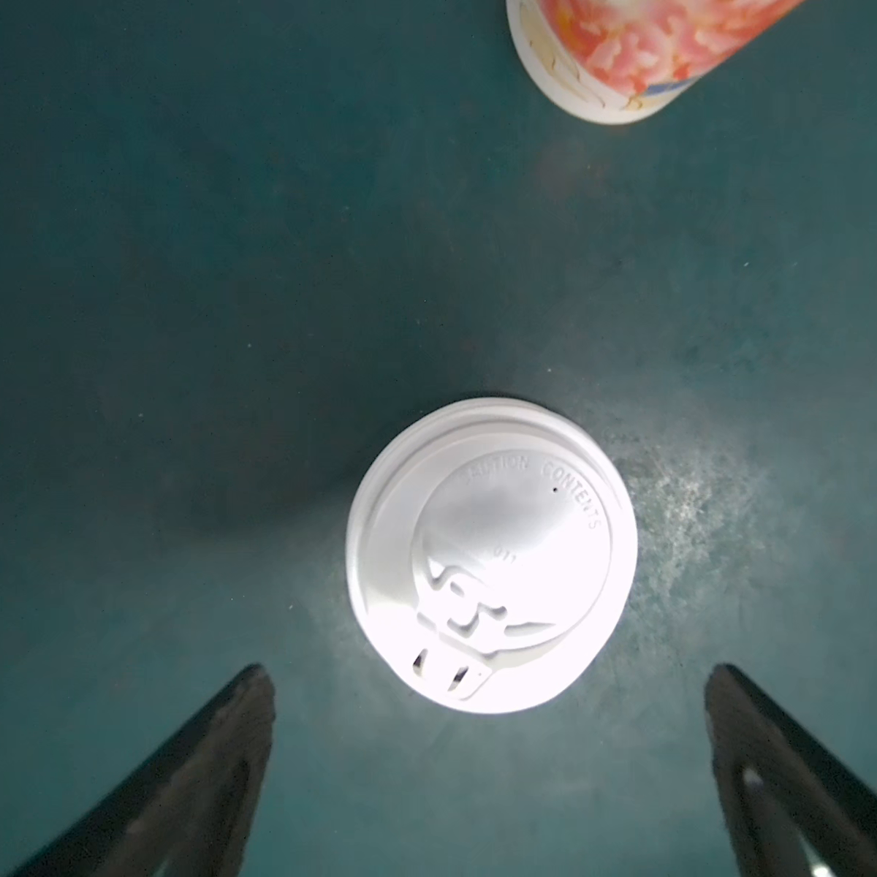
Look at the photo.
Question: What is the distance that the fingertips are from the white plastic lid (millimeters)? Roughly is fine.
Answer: 54 mm.

